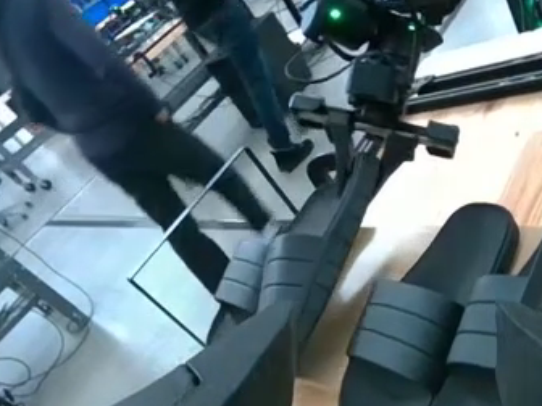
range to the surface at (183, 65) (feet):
13.3
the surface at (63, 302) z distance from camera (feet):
10.8
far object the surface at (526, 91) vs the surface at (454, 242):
surface at (526, 91)
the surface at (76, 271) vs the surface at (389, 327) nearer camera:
surface at (389, 327)
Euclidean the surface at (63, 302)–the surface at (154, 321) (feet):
2.5
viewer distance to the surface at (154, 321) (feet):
9.3
